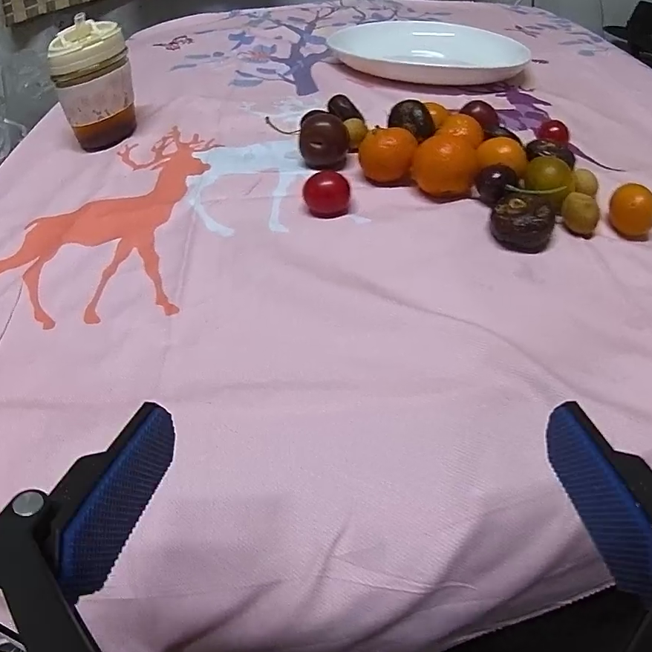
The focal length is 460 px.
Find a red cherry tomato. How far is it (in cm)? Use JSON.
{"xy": [326, 192], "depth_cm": 28.6}
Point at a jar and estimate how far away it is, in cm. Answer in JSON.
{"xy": [87, 55], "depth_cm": 32.6}
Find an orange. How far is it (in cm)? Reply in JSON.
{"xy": [631, 206], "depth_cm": 26.4}
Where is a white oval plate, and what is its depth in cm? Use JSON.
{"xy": [416, 51], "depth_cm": 56.8}
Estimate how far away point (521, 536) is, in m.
0.139
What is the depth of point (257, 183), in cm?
32.7
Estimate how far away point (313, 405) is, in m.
0.186
